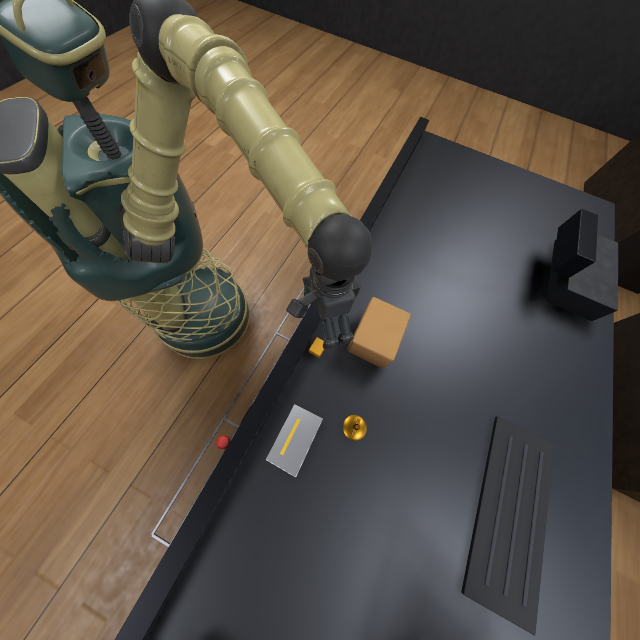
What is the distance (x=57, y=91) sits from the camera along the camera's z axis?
0.580 m

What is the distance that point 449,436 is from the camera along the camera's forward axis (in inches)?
31.05

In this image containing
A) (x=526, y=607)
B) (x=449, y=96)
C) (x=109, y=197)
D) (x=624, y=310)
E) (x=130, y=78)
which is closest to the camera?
(x=526, y=607)

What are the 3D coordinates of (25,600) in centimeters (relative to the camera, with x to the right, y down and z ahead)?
(-129.5, 123.4, 120.7)

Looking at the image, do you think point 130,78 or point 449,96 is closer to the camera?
point 130,78

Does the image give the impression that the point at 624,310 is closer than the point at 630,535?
No

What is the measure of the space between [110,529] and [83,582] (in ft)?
0.669

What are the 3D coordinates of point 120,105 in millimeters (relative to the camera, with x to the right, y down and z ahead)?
(-1912, -2055, 2629)

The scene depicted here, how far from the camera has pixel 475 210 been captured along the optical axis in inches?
46.49

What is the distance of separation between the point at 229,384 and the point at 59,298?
1272 millimetres

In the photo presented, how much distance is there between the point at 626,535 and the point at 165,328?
9.125 ft

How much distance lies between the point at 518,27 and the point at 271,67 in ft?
8.672

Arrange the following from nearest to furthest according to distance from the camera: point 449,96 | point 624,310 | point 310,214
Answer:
1. point 310,214
2. point 624,310
3. point 449,96

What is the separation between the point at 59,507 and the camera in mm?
1349

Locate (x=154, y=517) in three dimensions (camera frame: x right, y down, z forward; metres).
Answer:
(-0.824, 0.983, 1.366)

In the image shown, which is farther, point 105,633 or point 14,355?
point 14,355

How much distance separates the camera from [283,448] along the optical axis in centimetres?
73.3

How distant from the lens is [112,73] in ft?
9.268

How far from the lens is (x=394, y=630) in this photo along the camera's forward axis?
609 millimetres

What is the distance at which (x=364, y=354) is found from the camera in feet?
2.692

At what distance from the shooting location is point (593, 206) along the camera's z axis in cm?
126.1

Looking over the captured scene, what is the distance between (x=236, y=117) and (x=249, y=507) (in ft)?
2.628

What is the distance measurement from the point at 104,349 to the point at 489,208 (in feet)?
7.268
